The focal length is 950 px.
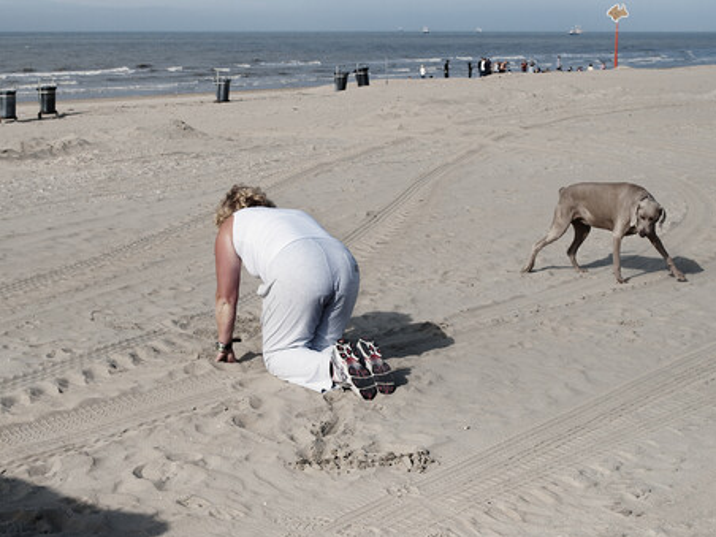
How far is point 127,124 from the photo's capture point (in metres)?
23.0

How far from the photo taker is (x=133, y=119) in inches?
969

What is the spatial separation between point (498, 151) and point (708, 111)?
7.40 m

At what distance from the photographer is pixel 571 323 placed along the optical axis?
25.8ft

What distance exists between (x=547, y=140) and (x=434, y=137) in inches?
86.3

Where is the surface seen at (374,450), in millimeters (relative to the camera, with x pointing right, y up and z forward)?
(94, -1030, 5392)

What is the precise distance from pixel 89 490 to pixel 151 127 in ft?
49.0

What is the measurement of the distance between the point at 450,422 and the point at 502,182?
28.8 feet

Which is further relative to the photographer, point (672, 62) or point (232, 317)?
point (672, 62)

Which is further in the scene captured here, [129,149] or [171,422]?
[129,149]

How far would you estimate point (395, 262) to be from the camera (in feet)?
32.5

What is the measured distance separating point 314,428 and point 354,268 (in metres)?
1.19

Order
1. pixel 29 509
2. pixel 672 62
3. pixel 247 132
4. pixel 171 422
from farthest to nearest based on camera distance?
1. pixel 672 62
2. pixel 247 132
3. pixel 171 422
4. pixel 29 509

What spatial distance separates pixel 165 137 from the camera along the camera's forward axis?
18.5 meters

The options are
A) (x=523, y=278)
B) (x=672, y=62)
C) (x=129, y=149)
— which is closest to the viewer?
(x=523, y=278)

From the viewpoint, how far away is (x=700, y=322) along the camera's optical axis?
7.80 metres

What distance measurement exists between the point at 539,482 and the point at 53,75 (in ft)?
160

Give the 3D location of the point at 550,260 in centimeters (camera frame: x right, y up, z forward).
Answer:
(203, 8, 1008)

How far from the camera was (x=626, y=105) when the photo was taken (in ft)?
75.4

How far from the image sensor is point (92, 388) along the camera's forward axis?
6291mm

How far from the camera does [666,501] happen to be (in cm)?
481

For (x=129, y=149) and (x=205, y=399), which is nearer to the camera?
(x=205, y=399)

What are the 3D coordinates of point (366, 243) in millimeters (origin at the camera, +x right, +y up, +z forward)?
(98, 286, 10743)
